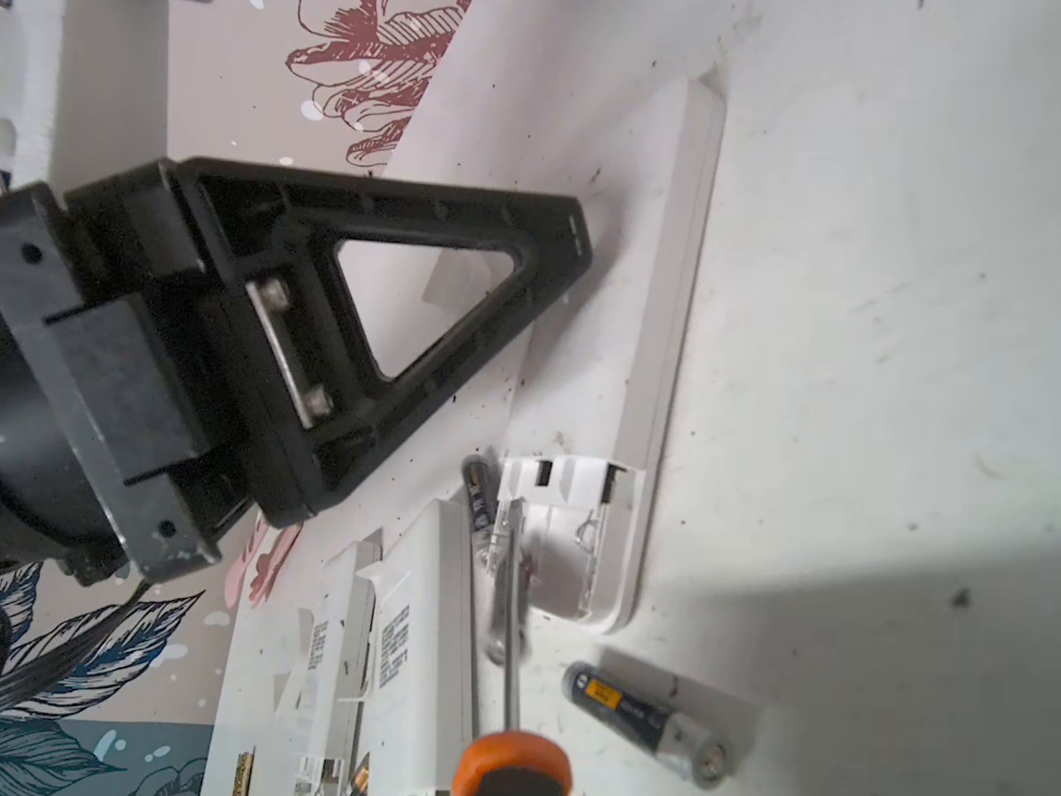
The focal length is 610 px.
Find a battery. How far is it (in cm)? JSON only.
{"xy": [685, 747], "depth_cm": 10.9}
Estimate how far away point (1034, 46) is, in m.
0.090
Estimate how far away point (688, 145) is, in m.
0.144
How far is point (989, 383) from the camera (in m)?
0.086
